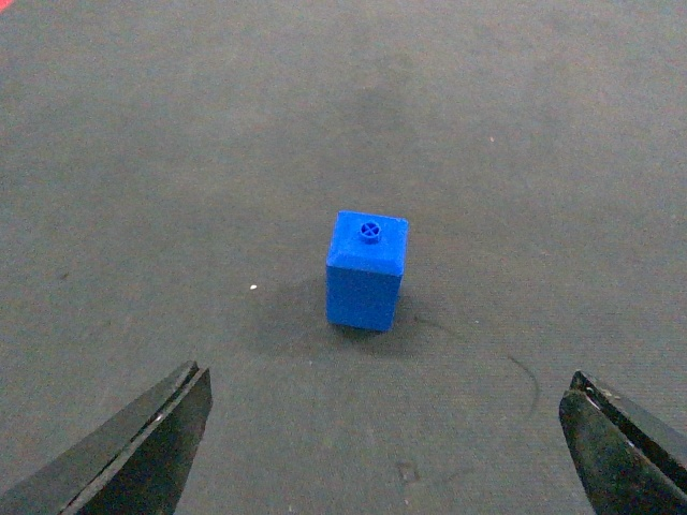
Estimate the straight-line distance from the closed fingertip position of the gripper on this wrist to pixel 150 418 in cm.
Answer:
5.1

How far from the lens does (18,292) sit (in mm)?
313

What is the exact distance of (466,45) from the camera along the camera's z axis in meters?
0.592

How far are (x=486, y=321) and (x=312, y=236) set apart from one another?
15.0 centimetres

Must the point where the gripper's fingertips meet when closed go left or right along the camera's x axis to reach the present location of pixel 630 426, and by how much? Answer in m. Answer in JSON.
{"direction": "right", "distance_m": 0.044}

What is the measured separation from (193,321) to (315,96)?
0.309 metres

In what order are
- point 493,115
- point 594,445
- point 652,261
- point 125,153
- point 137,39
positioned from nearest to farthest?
point 594,445
point 652,261
point 125,153
point 493,115
point 137,39

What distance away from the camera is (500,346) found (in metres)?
0.298

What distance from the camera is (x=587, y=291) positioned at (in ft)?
1.085

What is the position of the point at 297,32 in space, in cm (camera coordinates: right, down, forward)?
(-7.6, -32.6, 59.5)

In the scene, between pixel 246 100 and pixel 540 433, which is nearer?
pixel 540 433

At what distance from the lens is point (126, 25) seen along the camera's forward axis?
591mm

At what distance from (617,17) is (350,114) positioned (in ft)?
1.691

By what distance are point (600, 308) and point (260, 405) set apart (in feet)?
0.830

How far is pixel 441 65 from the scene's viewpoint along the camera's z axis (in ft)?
1.805

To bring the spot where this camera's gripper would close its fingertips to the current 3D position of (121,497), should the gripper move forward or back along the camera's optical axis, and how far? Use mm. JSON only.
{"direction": "back", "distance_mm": 34}

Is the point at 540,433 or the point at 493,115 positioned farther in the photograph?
the point at 493,115

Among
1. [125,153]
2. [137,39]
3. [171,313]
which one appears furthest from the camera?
[137,39]

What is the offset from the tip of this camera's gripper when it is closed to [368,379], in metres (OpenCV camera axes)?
(0.001, 0.049, 0.179)

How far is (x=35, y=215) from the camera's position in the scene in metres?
0.362

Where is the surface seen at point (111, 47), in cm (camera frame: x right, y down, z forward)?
(-30.9, -28.2, 54.9)

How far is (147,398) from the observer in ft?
0.277

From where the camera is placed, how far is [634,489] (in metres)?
0.077

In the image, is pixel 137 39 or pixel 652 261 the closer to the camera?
pixel 652 261

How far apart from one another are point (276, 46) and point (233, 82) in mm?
102

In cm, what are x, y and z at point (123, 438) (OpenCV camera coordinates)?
(-3.9, 2.9, 7.4)

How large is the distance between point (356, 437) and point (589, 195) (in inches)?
12.25
